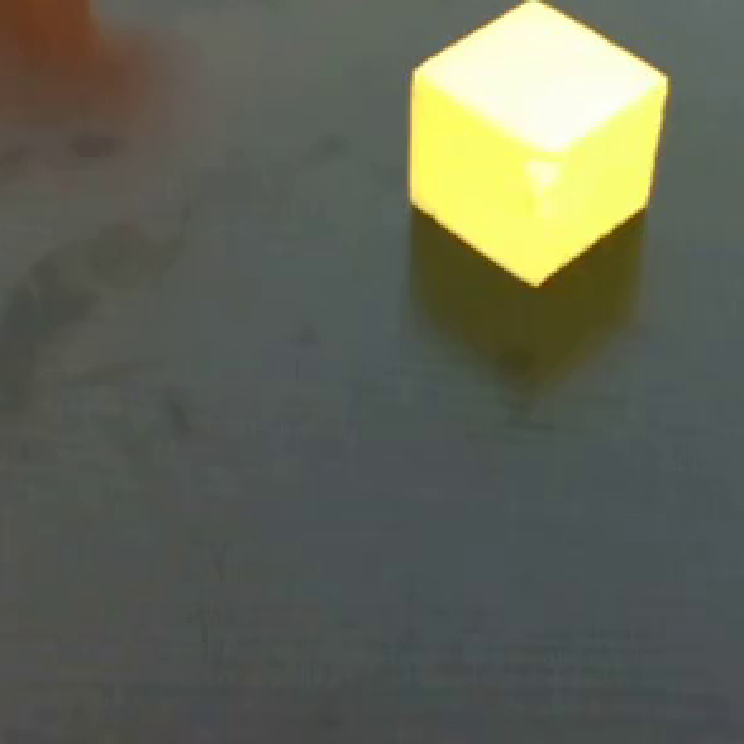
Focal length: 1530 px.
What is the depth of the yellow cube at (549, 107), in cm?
30.8
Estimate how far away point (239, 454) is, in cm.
27.1
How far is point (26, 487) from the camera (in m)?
0.26
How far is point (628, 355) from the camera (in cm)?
29.7
